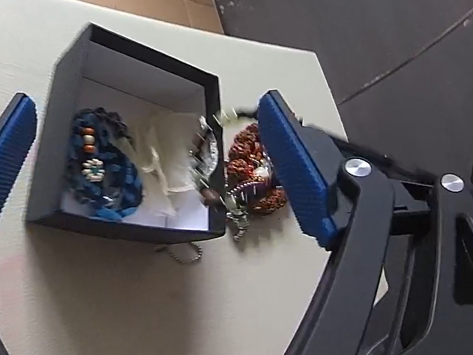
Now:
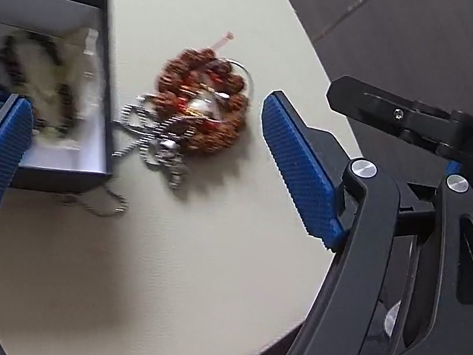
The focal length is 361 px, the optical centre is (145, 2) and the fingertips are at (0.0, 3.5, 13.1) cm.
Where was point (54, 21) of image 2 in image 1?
[163, 94]
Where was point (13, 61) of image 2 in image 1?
[122, 125]
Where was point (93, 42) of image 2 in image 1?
[207, 122]
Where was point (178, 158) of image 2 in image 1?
[244, 216]
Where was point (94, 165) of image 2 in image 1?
[198, 226]
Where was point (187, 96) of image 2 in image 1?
[254, 164]
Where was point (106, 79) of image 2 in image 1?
[214, 160]
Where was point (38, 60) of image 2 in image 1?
[146, 128]
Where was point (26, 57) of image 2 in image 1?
[135, 124]
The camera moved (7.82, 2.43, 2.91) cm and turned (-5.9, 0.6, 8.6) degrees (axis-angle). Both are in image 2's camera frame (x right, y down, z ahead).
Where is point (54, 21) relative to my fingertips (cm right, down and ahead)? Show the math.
Match in image 1: (163, 94)
Lens distortion: small
Without the rotation = (163, 94) rotated by (5.9, -0.6, -8.6) degrees = (169, 52)
Parallax in x = 169 − 54 = 115 px
Pixels from centre = 169 − 145 = 24 px
Depth = (focal length × move right − pixels from centre × move ahead) ÷ parallax = (361 × 7.82 − 24 × 2.91) ÷ 115 = (2823.02 − 69.84) ÷ 115 = 2753.18 ÷ 115 = 23.9 cm
Right of the camera ≈ -6.2 cm
Down from the camera ≈ 1.3 cm
Offset = (right, down, depth) − fingertips = (-6.2, 1.3, 23.9) − (0.0, 3.5, 13.1) = (-6.2, -2.2, 10.8) cm
Between the fingers? no
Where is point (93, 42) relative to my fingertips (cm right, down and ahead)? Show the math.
Match in image 1: (207, 122)
Lens distortion: small
Without the rotation = (207, 122) rotated by (5.9, -0.6, -8.6) degrees = (216, 72)
Parallax in x = 216 − 93 = 123 px
Pixels from centre = 216 − 145 = 71 px
Depth = (focal length × move right − pixels from centre × move ahead) ÷ parallax = (361 × 7.82 − 71 × 2.91) ÷ 123 = (2823.02 − 206.61) ÷ 123 = 2616.41 ÷ 123 = 21.3 cm
Right of the camera = (x − centre x) × depth ÷ focal length = (93 − 145) × 21.3 ÷ 361 = -3.1 cm
Down from the camera = (y − centre y) × depth ÷ focal length = (42 − 2) × 21.3 ÷ 361 = 2.4 cm
Offset = (right, down, depth) − fingertips = (-3.1, 2.4, 21.3) − (0.0, 3.5, 13.1) = (-3.1, -1.1, 8.2) cm
Between the fingers? no
